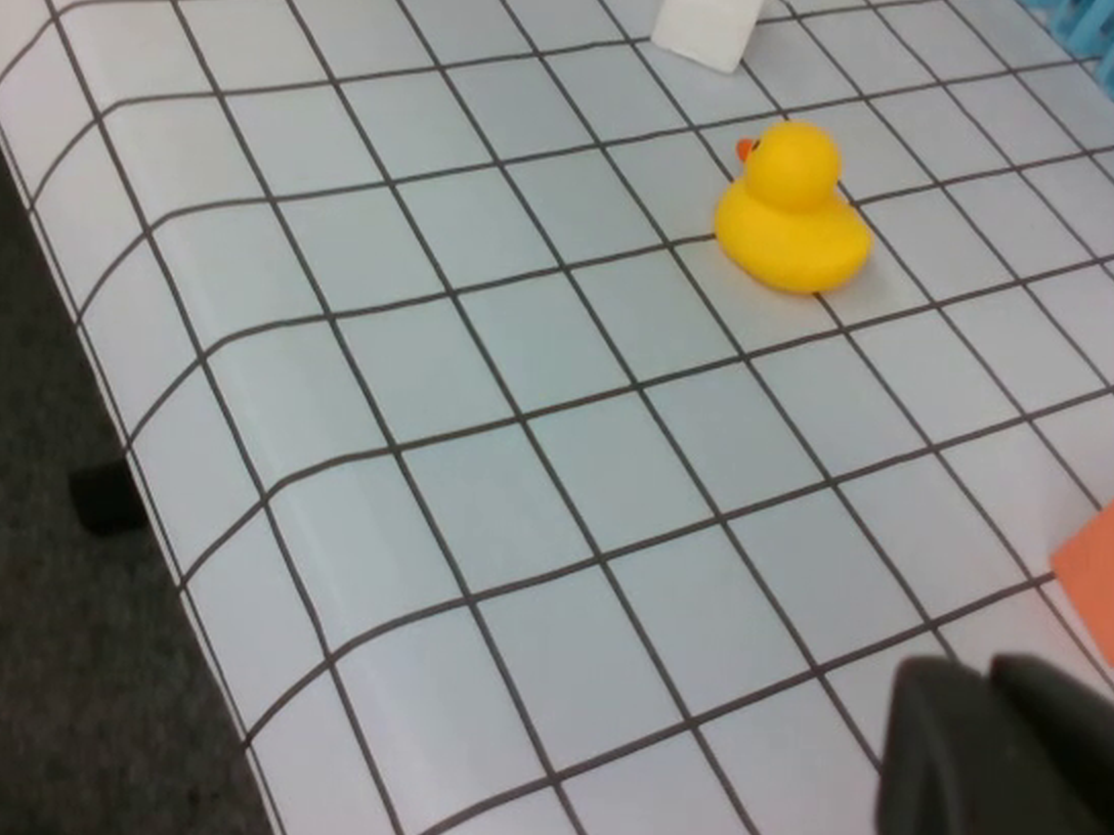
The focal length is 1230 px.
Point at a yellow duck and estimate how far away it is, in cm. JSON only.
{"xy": [787, 230], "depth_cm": 39.3}
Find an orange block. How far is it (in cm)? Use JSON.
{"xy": [1100, 561], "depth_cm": 34.1}
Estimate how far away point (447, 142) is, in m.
0.414
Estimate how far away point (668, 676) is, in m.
0.314
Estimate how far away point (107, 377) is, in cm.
36.4
